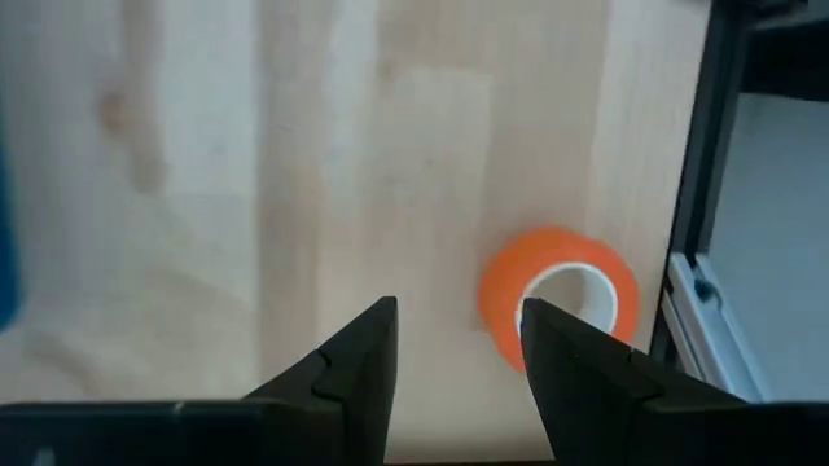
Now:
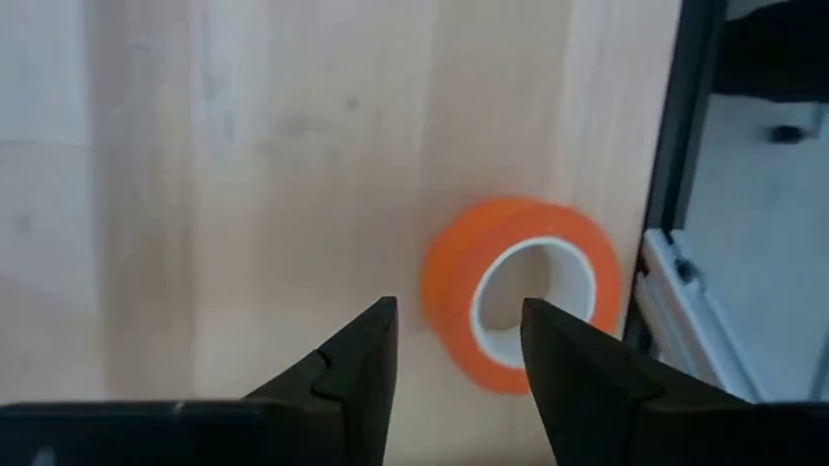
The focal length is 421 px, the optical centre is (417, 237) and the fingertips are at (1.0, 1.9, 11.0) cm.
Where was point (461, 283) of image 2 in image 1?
[509, 295]
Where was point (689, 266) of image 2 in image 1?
[708, 286]
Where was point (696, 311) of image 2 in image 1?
[711, 326]
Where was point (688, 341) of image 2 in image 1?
[703, 352]
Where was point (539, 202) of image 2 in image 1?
[574, 236]
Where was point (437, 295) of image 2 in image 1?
[490, 304]
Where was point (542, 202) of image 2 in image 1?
[576, 236]
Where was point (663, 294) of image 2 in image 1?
[684, 311]
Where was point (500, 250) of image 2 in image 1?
[541, 272]
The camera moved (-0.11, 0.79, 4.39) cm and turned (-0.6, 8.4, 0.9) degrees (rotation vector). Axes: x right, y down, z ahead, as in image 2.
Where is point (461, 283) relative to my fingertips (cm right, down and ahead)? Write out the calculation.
Same point in image 1: (509, 295)
Lens distortion: small
Without the rotation = (509, 295) rotated by (0.6, -8.4, -0.9) degrees = (447, 288)
Disparity in x = 447 - 461 = -14 px
Pixels from centre = 447 - 417 = 30 px
Depth = (focal length * move right - pixels from centre * move ahead) / disparity = (421 * (-0.11) - 30 * 4.39) / (-14) = (-46.31 - 131.7) / (-14) = -178.01 / (-14) = 12.7 cm
Right of the camera = (x - centre x) * depth / focal length = (461 - 417) * 12.7 / 421 = 1.3 cm
Down from the camera = (y - centre y) * depth / focal length = (283 - 237) * 12.7 / 421 = 1.4 cm
From the fingertips = (right, down, depth) - fingertips = (1.3, 1.4, 12.7) - (1.0, 1.9, 11.0) = (0.3, -0.5, 1.7) cm
Is that point where the fingertips would close? no
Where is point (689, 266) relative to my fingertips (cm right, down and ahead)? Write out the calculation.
Same point in image 1: (708, 286)
Lens distortion: small
Without the rotation = (708, 286) rotated by (0.6, -8.4, -0.9) degrees = (625, 274)
Disparity in x = 625 - 689 = -64 px
Pixels from centre = 625 - 417 = 208 px
Depth = (focal length * move right - pixels from centre * move ahead) / disparity = (421 * (-0.11) - 208 * 4.39) / (-64) = (-46.31 - 913.12) / (-64) = -959.43 / (-64) = 15.0 cm
Right of the camera = (x - centre x) * depth / focal length = (689 - 417) * 15.0 / 421 = 9.7 cm
Down from the camera = (y - centre y) * depth / focal length = (266 - 237) * 15.0 / 421 = 1.0 cm
From the fingertips = (right, down, depth) - fingertips = (9.7, 1.0, 15.0) - (1.0, 1.9, 11.0) = (8.7, -0.9, 4.0) cm
Is that point where the fingertips would close? no
